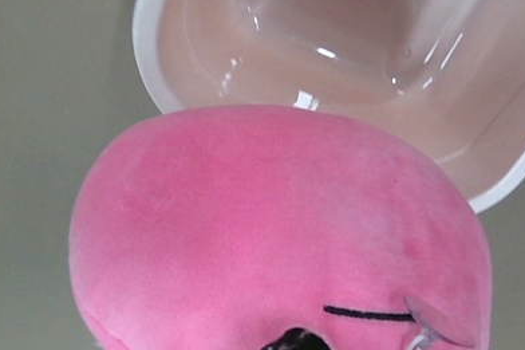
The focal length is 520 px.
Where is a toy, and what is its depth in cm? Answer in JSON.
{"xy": [283, 247], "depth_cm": 19.0}
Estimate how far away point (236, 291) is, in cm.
18.6
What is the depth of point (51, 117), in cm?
42.7
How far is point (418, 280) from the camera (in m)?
0.190
